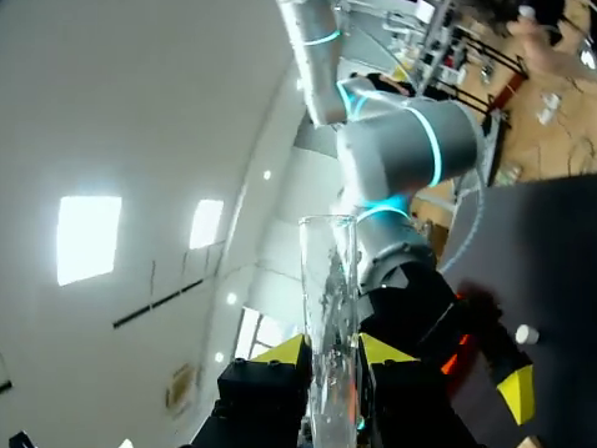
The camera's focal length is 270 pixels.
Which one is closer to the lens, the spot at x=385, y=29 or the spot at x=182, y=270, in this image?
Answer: the spot at x=182, y=270
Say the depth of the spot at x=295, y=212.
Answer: 5.34 metres
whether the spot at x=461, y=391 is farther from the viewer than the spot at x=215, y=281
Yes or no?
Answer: no
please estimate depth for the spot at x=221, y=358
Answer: 4.93 metres
